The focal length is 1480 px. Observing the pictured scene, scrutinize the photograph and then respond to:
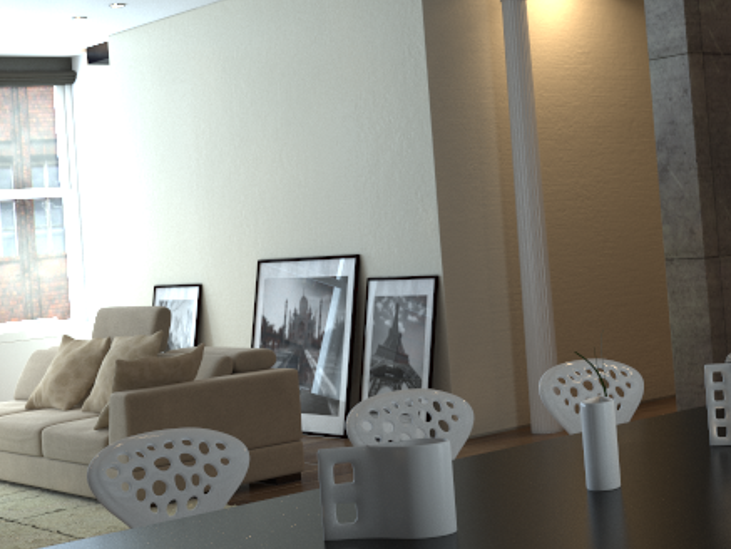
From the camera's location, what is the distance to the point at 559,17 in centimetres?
943

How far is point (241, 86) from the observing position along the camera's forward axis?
1045 cm

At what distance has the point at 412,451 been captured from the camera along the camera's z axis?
2691 millimetres

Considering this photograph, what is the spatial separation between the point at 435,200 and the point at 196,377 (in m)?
1.83

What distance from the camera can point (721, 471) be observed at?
3.07 meters

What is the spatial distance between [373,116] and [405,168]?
450mm

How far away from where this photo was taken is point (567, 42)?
9.47 meters

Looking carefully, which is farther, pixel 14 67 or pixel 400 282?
pixel 14 67

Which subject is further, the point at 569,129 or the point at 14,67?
the point at 14,67

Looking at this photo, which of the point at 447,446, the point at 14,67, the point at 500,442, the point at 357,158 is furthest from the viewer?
the point at 14,67

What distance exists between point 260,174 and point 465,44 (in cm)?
205

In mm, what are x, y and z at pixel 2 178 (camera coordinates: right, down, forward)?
(-3073, -829, 12910)

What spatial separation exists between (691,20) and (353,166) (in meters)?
2.91

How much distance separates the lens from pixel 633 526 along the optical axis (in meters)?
2.62

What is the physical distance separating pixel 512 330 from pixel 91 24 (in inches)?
170

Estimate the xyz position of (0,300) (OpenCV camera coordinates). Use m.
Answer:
(-3.05, 0.21, 12.85)

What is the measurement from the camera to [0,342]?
41.0 ft

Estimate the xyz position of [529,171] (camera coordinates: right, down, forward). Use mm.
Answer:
(978, -613, 8792)

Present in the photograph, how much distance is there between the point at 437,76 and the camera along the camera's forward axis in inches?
347

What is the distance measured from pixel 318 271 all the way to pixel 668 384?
2468 mm

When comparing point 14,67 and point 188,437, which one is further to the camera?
point 14,67

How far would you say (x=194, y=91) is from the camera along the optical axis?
10972 mm

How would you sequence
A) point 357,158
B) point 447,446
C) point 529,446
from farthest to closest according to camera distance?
point 357,158
point 529,446
point 447,446
